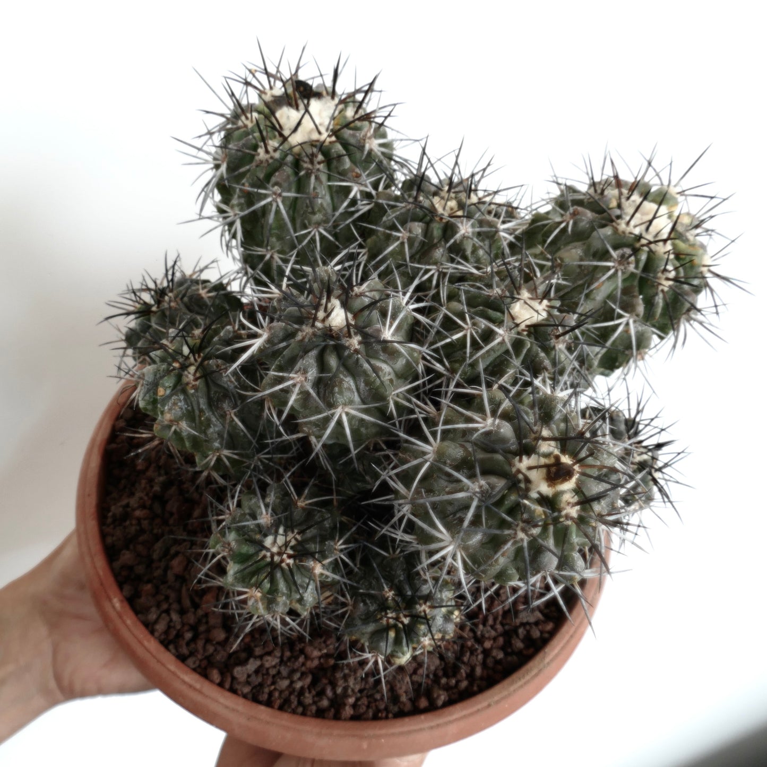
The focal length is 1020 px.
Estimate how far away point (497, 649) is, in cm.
42.0
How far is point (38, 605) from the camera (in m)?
0.467
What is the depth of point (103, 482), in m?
0.455
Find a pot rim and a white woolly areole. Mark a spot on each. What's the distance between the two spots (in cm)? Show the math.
Pot rim: pixel (280, 721), depth ≈ 39.2 cm
White woolly areole: pixel (646, 218), depth ≈ 38.7 cm
Gap across the image ≈ 23.8 cm
Depth gap = 39.2 - 38.7 = 0.5 cm
Distance = sqrt(gap across the image^2 + depth gap^2) = sqrt(23.8^2 + 0.5^2) = 23.8 cm
